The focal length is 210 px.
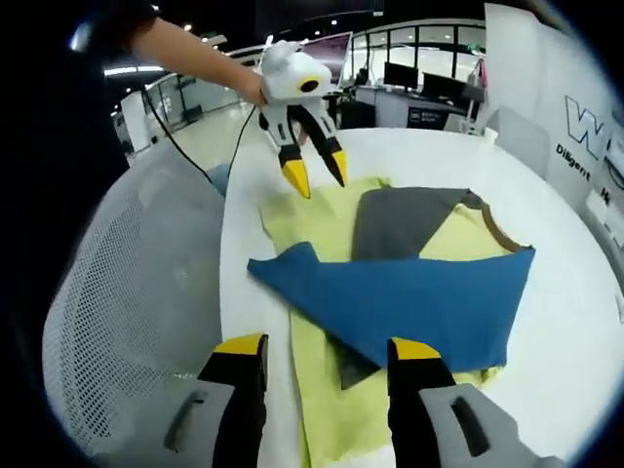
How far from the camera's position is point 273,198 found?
13.11 inches

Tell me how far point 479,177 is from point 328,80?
17.70 inches

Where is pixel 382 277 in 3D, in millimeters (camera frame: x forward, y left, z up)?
(204, -61, -34)

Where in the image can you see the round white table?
(576,292)

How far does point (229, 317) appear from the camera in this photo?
0.196 metres

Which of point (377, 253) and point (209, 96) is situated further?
point (209, 96)

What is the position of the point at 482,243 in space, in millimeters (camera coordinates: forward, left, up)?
(248, -242, 2)

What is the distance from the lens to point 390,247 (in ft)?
0.787

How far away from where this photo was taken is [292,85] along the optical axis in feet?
0.598

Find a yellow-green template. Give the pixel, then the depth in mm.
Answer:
(316, 219), 291 mm

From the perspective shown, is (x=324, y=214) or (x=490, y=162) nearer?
(x=324, y=214)

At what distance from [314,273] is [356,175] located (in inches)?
10.01

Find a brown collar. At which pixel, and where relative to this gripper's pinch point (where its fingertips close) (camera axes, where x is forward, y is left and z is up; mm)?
[497,229], offset (129, -283, 81)

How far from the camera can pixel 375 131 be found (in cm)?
60.0

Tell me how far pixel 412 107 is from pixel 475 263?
2148 millimetres

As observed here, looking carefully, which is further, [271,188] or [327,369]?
[271,188]

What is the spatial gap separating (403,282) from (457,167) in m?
0.432

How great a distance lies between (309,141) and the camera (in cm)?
53.0

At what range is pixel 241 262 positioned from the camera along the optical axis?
24.8 cm

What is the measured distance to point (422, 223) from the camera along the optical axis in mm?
276
